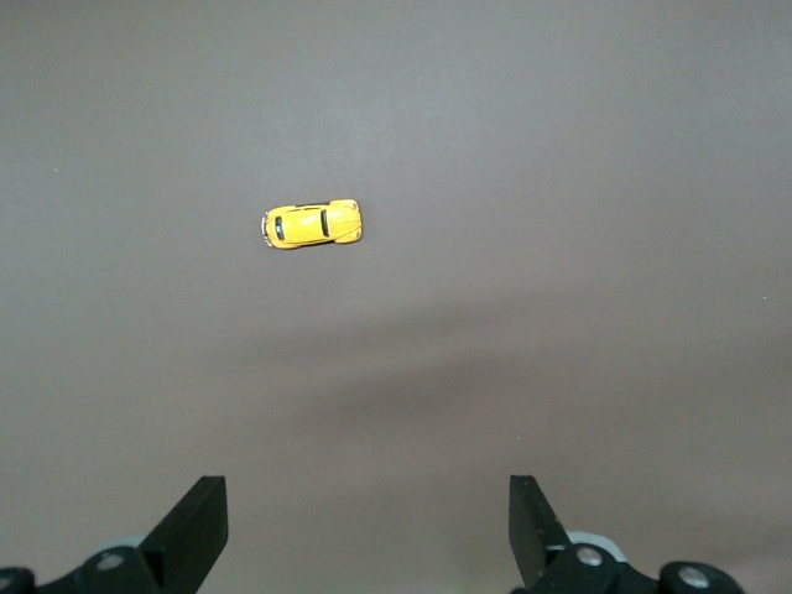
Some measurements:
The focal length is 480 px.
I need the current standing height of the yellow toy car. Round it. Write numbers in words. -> one inch
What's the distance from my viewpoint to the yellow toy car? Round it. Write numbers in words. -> twenty-one inches
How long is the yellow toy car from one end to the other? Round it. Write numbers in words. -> four inches
